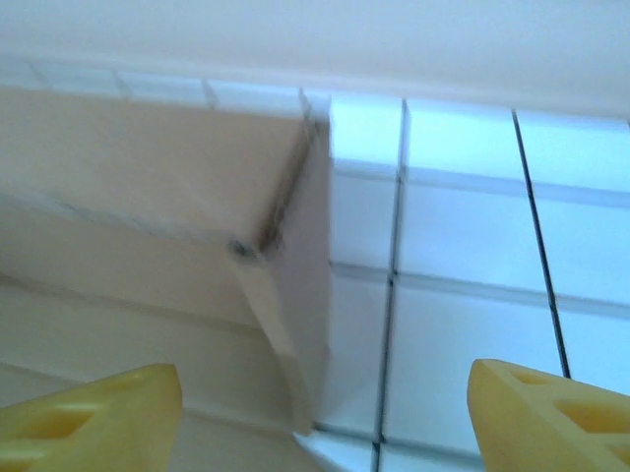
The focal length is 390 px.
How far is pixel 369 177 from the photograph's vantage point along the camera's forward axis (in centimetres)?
31.3

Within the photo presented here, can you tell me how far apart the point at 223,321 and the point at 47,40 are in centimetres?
42.3

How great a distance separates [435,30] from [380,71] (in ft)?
0.202

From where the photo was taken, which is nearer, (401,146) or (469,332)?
(469,332)

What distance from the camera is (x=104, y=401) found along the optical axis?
0.235ft

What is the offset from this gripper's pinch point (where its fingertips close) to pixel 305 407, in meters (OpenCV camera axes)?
(-0.006, 0.045, 0.091)

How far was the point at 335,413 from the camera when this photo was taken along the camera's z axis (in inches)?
8.03

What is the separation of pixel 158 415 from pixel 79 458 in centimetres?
2.6

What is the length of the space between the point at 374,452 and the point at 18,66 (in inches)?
20.85

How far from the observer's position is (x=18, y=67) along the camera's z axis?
431 millimetres

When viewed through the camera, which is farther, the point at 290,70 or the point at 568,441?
the point at 290,70

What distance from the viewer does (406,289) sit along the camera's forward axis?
249 mm

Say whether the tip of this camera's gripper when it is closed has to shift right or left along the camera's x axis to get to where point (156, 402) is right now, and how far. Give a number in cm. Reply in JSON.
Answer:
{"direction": "left", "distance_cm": 3.6}

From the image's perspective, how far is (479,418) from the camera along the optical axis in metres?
0.087

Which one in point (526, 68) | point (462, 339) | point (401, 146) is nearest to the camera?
point (462, 339)

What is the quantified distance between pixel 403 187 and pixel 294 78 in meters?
0.187

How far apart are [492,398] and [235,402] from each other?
0.524 feet

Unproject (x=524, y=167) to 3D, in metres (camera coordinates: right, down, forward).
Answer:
(0.172, -0.060, 0.317)

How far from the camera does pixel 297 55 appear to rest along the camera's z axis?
39.4 cm

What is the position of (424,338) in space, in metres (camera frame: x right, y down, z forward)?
(0.065, 0.058, 0.228)

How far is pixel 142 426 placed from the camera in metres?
0.076

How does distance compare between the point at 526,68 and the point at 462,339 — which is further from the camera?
the point at 526,68

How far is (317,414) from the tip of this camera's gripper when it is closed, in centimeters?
12.5

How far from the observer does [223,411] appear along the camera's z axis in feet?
0.675

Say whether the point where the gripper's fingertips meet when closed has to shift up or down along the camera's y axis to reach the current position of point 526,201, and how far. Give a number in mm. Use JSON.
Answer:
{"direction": "up", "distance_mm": 64}

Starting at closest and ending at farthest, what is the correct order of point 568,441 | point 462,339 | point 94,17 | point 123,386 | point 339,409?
1. point 568,441
2. point 123,386
3. point 339,409
4. point 462,339
5. point 94,17

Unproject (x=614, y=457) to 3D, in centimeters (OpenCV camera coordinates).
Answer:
(4.2, 3.0, 5.4)
